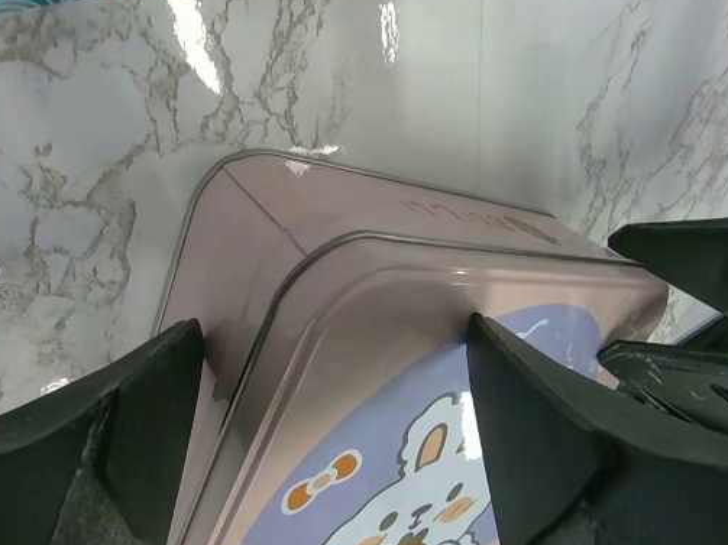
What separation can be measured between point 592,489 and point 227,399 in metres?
0.090

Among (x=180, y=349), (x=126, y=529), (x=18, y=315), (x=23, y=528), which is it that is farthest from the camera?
(x=18, y=315)

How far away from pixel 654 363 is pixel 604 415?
136 mm

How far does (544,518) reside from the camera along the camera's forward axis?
0.095 m

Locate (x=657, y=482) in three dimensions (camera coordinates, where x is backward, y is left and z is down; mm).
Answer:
(-62, -31, 22)

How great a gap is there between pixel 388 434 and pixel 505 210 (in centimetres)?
10.9

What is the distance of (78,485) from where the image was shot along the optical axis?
3.02 inches

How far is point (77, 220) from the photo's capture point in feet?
0.481

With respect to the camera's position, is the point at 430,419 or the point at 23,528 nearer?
the point at 23,528

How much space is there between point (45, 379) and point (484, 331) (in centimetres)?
12.9

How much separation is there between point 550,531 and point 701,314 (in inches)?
16.03

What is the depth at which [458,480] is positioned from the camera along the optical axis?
0.660 ft

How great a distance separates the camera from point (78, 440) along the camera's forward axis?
3.04 inches

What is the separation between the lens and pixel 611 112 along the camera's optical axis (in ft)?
0.808

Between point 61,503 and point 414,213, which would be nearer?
point 61,503

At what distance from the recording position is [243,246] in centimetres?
14.1

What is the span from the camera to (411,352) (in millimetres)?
143

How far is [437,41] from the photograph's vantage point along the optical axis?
0.589ft

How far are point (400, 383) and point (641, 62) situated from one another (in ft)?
0.606

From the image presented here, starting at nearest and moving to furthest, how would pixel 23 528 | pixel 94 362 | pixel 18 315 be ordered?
1. pixel 23 528
2. pixel 18 315
3. pixel 94 362

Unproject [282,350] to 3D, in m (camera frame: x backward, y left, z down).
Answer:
(-0.125, 0.018, 0.017)

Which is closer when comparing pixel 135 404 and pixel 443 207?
pixel 135 404

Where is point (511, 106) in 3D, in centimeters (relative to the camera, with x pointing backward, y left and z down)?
(-21.2, -5.5, -6.2)
